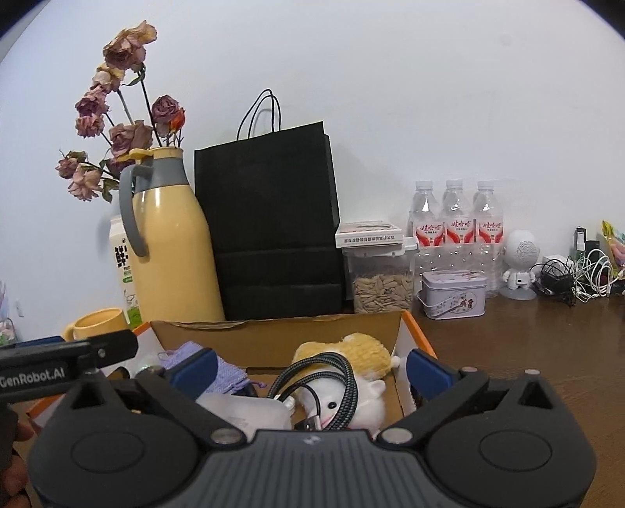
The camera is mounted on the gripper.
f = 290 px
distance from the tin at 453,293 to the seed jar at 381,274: 0.122 meters
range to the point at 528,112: 0.417 meters
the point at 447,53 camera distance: 0.418 meters
